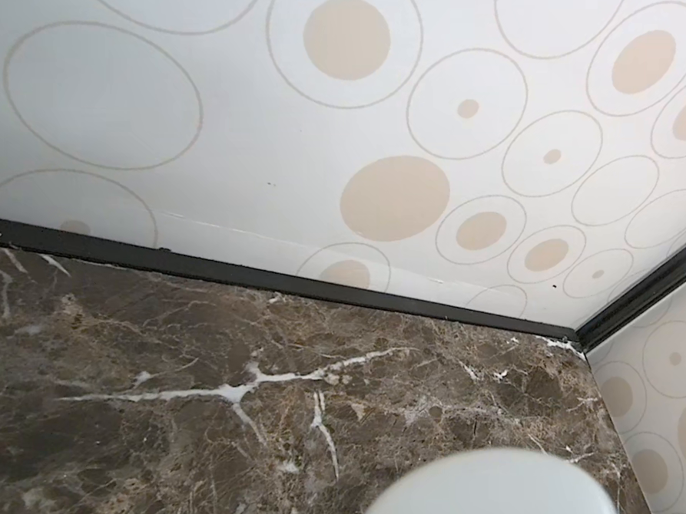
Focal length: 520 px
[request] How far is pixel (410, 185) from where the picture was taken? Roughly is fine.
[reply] 49 cm
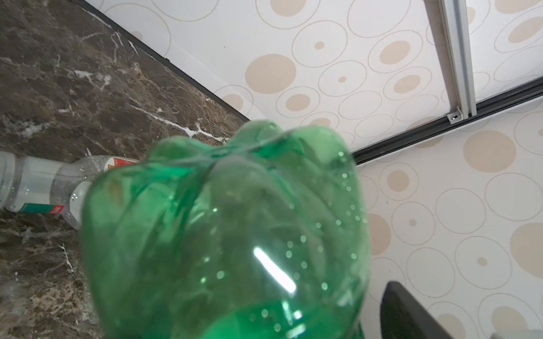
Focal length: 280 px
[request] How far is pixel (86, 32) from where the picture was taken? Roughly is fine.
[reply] 35 cm
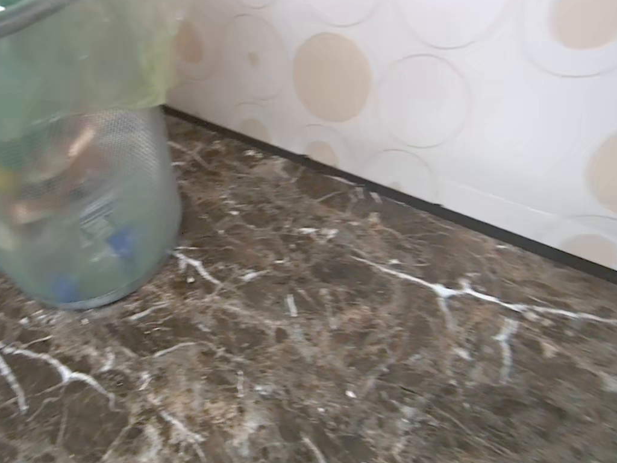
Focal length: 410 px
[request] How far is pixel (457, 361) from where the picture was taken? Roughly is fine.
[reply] 40 cm
